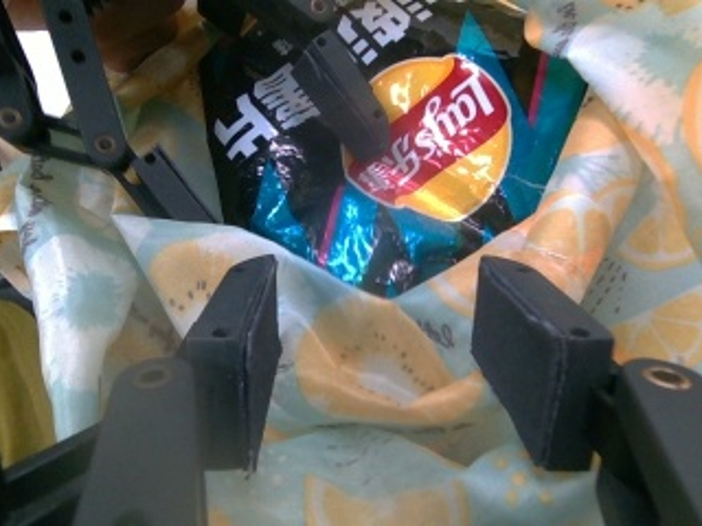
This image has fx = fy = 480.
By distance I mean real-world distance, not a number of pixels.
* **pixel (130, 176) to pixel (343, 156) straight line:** 6.6 centimetres
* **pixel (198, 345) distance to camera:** 6.6 centimetres
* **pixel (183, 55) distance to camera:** 16.7 centimetres
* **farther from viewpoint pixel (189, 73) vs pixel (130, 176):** Pixel (189, 73)
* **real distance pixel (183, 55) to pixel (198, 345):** 13.8 centimetres
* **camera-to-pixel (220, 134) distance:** 15.8 centimetres
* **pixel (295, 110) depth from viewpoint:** 15.4 centimetres
